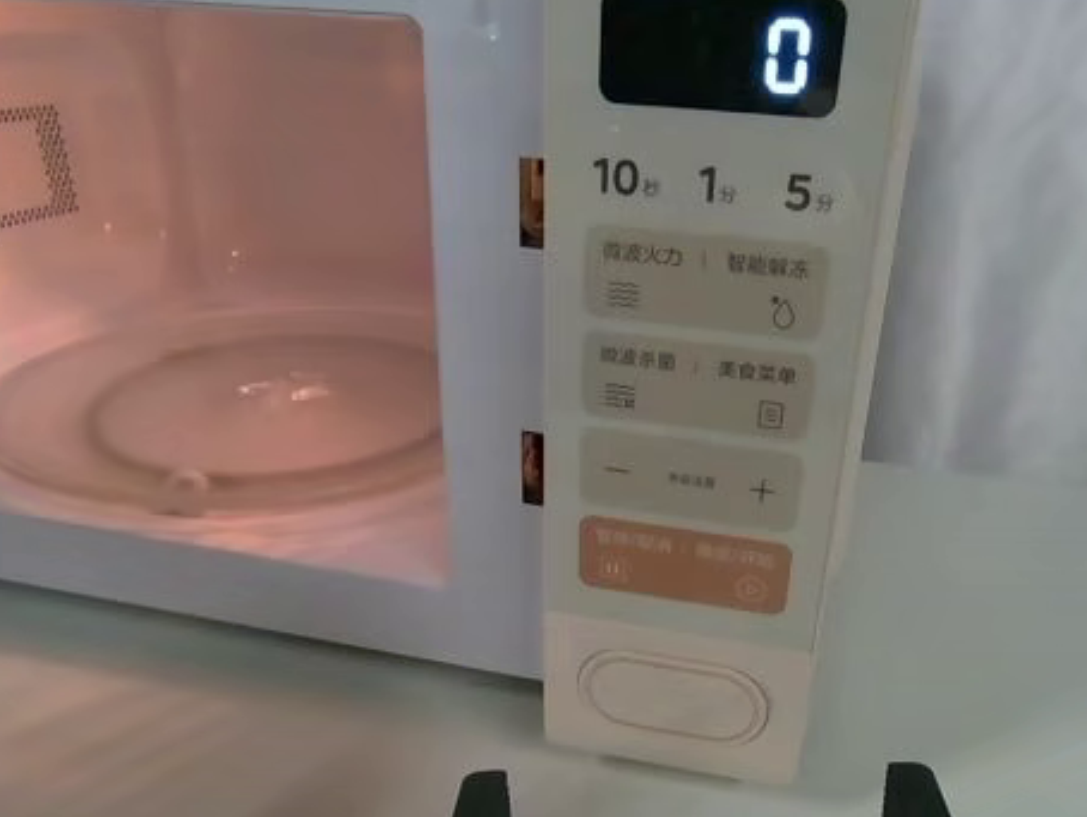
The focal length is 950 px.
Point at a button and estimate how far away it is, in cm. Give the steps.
Pixel: (671, 696)
Edges: (580, 680), (767, 713)
Apparent span = sqrt((767 - 580)^2 + (713 - 680)^2) = 190 px
True span: about 5.7 cm
Distance = focal length * true span / apparent span = 950 * 5.7 / 190 = 28.5 cm
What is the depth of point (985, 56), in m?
0.516
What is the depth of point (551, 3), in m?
0.204
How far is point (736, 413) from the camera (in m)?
0.237
